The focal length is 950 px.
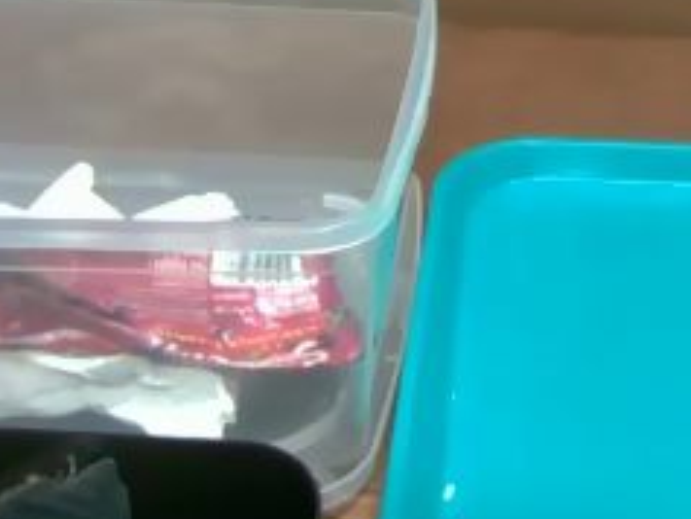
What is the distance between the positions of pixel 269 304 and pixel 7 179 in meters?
0.242

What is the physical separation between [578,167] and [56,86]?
0.761 feet

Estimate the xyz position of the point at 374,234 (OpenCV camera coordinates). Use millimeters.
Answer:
(8, -6, 243)

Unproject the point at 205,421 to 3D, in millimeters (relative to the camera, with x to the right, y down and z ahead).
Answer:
(-38, 46, 301)

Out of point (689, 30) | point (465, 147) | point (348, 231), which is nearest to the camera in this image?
point (348, 231)

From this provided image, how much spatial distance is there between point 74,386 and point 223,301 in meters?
0.064

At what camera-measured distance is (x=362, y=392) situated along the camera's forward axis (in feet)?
0.946

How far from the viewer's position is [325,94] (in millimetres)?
419

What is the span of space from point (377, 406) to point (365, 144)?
14.9cm

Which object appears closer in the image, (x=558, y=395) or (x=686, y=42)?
(x=558, y=395)

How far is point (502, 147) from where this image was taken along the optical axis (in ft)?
1.442

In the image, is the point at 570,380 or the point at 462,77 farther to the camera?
the point at 462,77

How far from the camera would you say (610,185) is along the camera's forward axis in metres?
0.437

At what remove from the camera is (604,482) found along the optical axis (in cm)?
29.9

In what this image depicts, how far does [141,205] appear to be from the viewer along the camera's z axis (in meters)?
0.441

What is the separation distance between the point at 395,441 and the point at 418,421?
0.056 feet

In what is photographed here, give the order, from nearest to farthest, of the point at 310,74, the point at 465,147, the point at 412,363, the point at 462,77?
the point at 412,363
the point at 310,74
the point at 465,147
the point at 462,77

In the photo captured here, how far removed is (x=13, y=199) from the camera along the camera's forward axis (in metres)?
0.449

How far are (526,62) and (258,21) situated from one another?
0.210m

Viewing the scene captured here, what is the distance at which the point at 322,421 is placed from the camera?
0.289 metres

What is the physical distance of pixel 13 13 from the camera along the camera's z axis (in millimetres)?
417

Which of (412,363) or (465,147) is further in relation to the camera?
(465,147)

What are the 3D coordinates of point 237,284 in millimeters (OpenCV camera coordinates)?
(-26, 6, 258)
